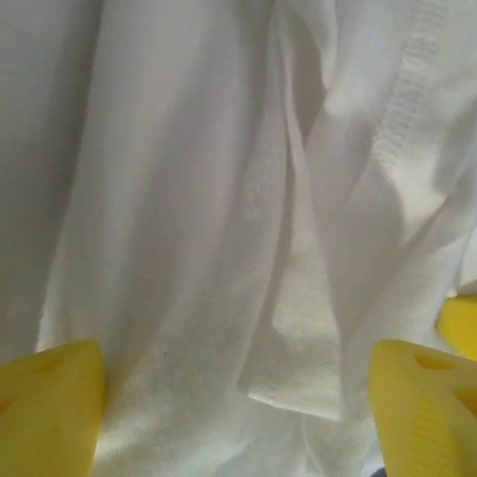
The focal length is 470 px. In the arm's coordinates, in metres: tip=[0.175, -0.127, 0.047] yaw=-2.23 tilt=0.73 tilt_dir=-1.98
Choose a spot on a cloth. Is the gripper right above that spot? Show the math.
Cloth: pixel (315, 96)
Spot straight below the gripper: (209, 343)
Offset right in the image ≈ 0.035 m
Offset up in the image ≈ 0.050 m
Image right, in the arm's axes = (cos(yaw), sin(yaw)) = (cos(-2.23), sin(-2.23)) = (-0.612, -0.790)
Image up, in the arm's axes = (-sin(yaw), cos(yaw)) = (0.790, -0.612)
Move = offset right * image right + offset up * image up = 0.035 * (-0.612, -0.790) + 0.050 * (0.790, -0.612) = (0.018, -0.058) m
Target = tip + move = (0.175, -0.127) + (0.018, -0.058) = (0.193, -0.185) m
Distance to move = sqrt(0.018^2 + (-0.058)^2) = 0.061 m
Lined up (within 0.02 m)? 0.061 >= 0.02, so no
